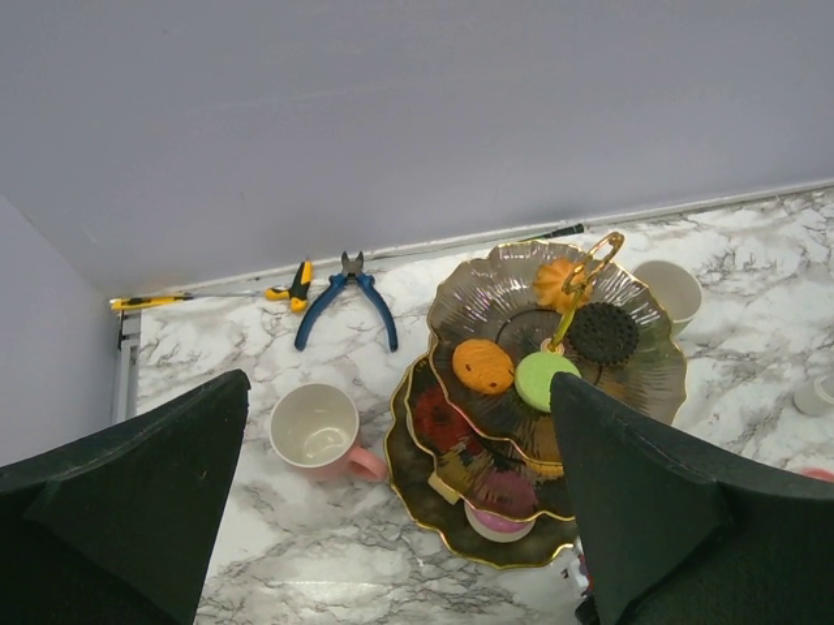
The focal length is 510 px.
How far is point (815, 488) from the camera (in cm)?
6.4
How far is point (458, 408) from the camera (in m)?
0.310
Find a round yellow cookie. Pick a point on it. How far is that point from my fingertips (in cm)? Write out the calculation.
Where the fingertips would meet: at (398, 383), depth ~ 14.9 cm
Round yellow cookie: at (482, 365), depth ~ 33.5 cm
Forward = object depth - fingertip depth = 33.5 - 14.9 = 18.6 cm
Right of the fingertips ~ 4.7 cm
Down from the fingertips ~ 1.2 cm
Total distance = sqrt(forward**2 + right**2 + down**2) = sqrt(18.6**2 + 4.7**2 + 1.2**2) = 19.2 cm
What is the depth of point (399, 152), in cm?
56.9
